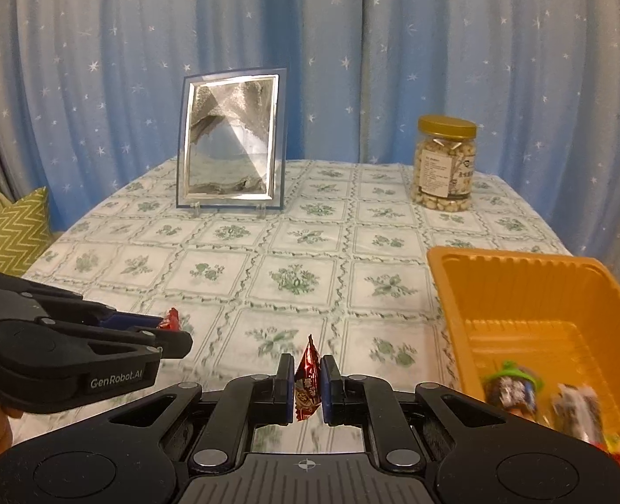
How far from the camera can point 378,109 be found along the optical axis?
665mm

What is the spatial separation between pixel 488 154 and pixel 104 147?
3.293 ft

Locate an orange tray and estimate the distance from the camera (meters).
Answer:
(453, 296), 0.215 meters

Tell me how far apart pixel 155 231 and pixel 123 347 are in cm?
35.3

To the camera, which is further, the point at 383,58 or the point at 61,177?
the point at 61,177

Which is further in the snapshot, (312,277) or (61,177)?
(61,177)

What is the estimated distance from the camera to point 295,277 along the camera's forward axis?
34.2cm

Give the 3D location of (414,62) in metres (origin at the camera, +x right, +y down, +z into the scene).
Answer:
(0.235, -0.434, 0.634)

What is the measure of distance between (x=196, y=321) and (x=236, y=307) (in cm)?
4.0

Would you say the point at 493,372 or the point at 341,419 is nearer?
the point at 341,419

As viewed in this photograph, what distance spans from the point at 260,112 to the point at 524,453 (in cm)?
47.5

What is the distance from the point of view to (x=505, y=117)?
1.955 ft

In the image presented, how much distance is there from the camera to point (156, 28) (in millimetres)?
616

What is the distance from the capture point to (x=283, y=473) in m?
0.049

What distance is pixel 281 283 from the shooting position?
33.5 cm

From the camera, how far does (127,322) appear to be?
0.577 feet

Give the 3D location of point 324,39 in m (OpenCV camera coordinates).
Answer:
(0.030, -0.436, 0.575)

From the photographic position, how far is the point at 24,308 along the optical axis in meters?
0.113
